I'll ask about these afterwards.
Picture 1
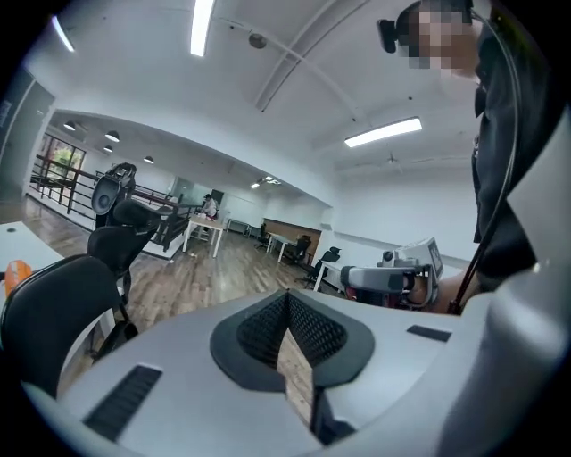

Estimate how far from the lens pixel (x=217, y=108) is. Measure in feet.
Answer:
6.4 feet
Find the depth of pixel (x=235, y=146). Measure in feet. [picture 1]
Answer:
7.4 feet
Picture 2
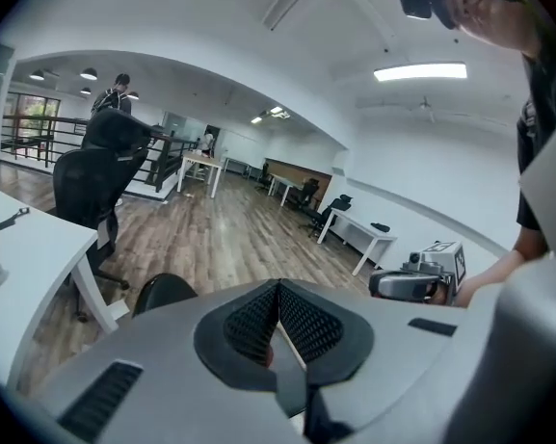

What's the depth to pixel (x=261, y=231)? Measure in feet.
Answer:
7.8 feet
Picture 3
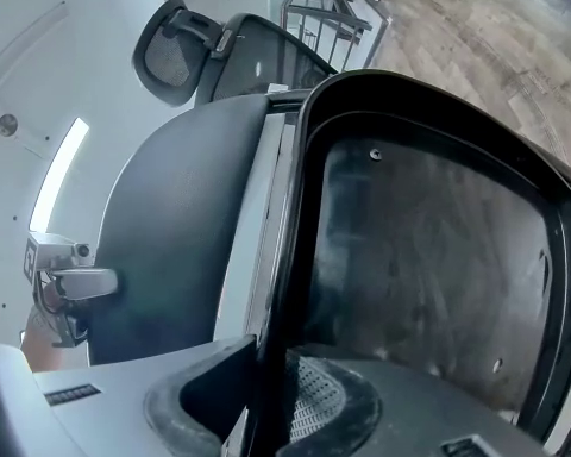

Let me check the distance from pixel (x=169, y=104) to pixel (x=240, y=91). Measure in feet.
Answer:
0.6 feet
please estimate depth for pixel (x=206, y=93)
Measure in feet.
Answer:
1.1 feet
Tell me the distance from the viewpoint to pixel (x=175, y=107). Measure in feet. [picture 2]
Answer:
13.2 feet
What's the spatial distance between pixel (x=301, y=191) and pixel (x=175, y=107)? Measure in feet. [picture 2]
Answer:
19.6 feet
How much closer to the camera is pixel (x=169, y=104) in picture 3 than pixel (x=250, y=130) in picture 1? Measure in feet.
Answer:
6.6 feet
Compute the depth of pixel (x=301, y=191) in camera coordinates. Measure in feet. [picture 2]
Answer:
14.1 feet
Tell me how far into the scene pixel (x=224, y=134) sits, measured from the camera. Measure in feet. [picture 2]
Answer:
16.2 feet
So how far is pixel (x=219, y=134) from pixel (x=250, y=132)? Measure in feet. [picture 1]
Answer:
2.0 feet
